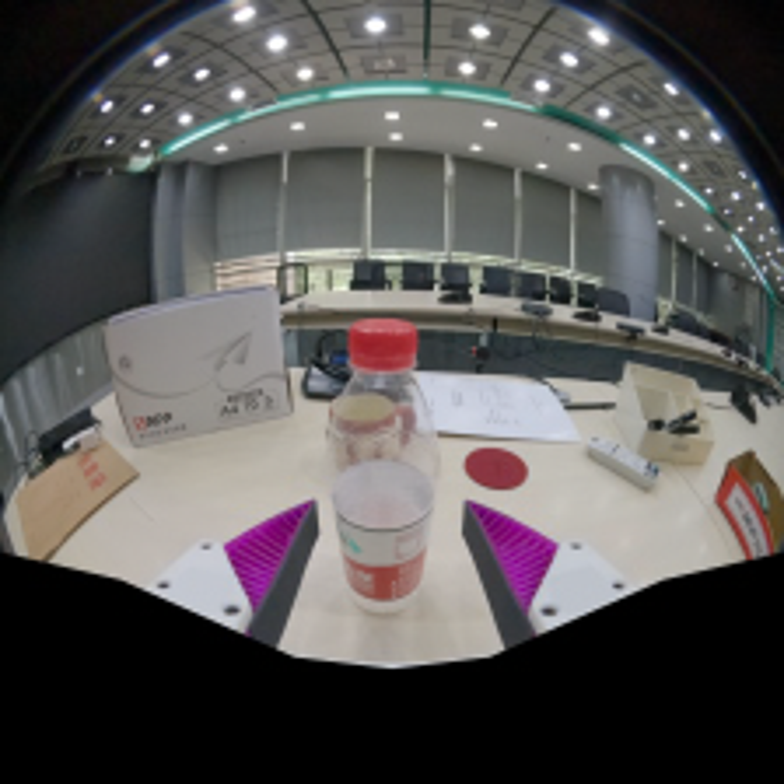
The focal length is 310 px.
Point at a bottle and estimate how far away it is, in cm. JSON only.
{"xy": [383, 439], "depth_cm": 13.7}
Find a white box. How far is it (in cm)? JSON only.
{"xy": [180, 369], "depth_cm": 38.2}
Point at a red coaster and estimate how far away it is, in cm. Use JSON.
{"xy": [495, 470], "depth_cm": 38.4}
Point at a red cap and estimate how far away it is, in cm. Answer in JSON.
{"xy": [372, 344], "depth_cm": 13.0}
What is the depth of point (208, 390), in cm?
41.7
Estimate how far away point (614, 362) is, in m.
2.15
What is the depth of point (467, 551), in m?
0.27
